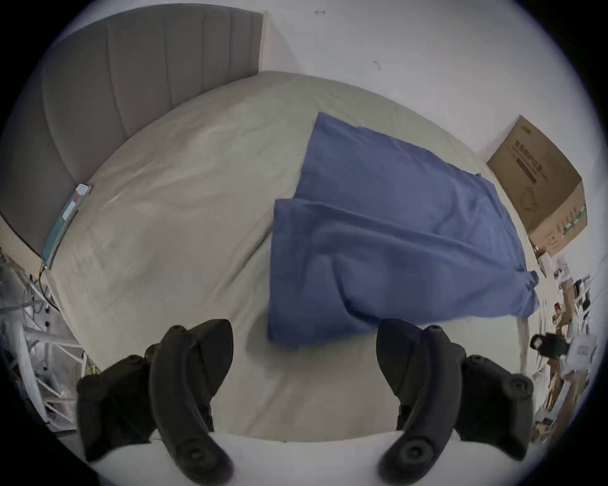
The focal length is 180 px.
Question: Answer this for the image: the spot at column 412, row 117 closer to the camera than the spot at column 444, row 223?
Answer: No

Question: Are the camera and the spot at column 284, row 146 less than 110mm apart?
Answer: No

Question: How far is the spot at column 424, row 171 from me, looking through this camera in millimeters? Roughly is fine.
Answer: The spot at column 424, row 171 sits about 293mm away.

